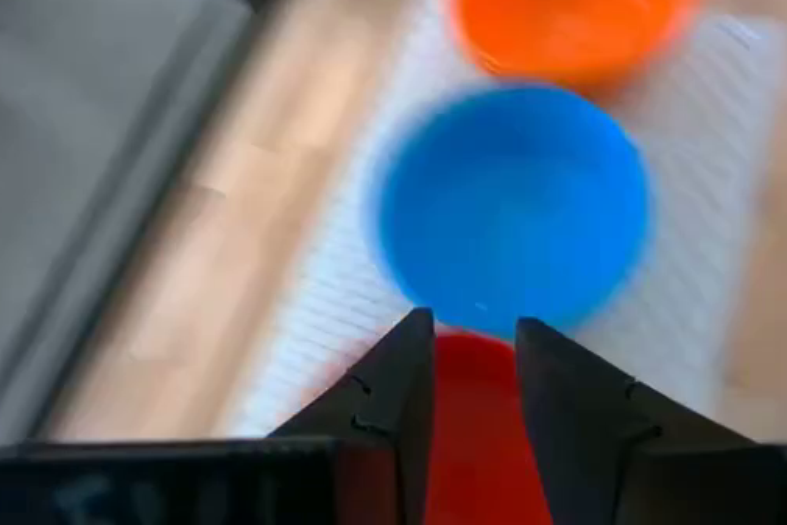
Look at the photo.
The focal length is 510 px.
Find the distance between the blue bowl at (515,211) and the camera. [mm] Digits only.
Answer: 264
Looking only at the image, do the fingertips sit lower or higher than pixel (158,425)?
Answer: higher
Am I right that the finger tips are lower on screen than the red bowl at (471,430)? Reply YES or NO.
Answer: NO
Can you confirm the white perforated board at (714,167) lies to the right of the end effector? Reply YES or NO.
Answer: YES
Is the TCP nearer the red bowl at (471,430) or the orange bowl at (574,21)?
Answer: red bowl
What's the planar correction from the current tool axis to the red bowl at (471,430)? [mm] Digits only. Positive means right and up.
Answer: 8, -93
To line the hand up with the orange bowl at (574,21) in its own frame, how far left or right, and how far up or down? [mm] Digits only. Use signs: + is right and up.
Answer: 74, 81
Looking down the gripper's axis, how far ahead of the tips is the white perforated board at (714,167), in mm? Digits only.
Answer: 299
